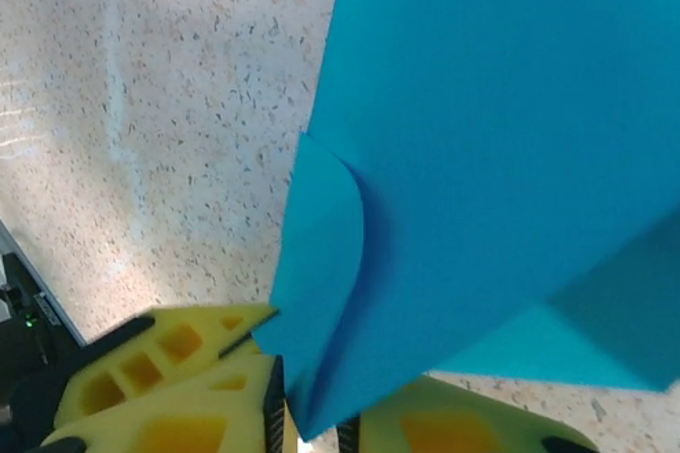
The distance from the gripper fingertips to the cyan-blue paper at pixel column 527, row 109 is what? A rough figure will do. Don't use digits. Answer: six centimetres
